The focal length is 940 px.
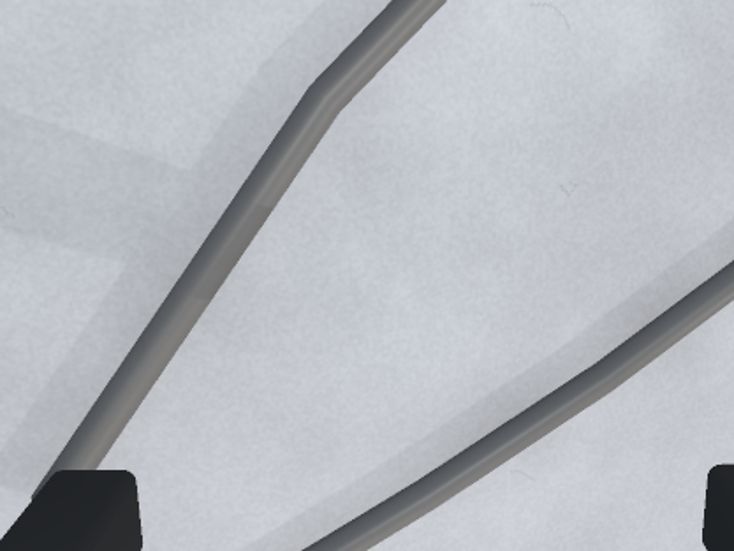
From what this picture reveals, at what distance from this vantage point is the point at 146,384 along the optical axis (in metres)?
0.126

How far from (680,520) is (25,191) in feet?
0.382

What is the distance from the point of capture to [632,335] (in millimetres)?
144

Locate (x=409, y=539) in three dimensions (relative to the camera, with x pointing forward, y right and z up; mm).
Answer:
(147, 7, -42)

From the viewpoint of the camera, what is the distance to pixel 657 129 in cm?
13.8

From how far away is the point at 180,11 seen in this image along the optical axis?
0.120 metres

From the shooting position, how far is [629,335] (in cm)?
14.6

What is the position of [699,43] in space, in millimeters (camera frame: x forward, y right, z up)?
(136, 49, 34)

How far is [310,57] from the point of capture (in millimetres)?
125

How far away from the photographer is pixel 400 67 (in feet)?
0.419

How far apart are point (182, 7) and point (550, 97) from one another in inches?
2.04

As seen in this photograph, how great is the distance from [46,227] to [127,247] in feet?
0.033

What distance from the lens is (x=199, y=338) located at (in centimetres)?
13.1

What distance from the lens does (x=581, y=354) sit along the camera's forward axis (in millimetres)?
145

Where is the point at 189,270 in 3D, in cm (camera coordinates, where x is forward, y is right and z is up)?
(12.4, -2.3, 0.1)
